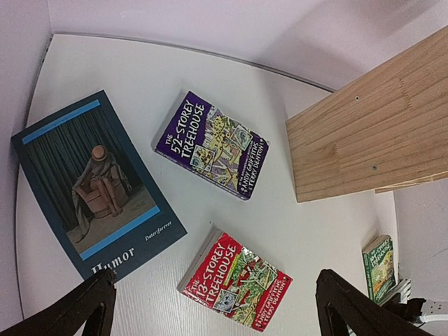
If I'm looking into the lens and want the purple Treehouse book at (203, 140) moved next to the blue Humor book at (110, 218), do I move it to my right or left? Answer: Right
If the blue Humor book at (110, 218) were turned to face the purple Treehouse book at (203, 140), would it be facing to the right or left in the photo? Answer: Right
